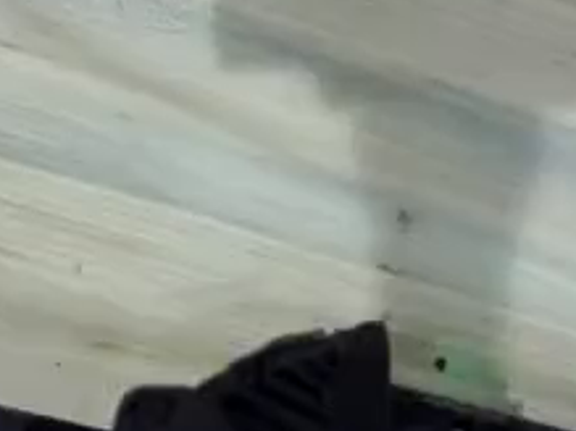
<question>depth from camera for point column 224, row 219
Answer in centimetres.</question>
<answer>Around 42.3 cm.</answer>
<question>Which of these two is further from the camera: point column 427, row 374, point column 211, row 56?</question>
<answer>point column 427, row 374</answer>
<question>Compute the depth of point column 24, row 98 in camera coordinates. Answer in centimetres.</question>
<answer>It's about 40.0 cm away.</answer>
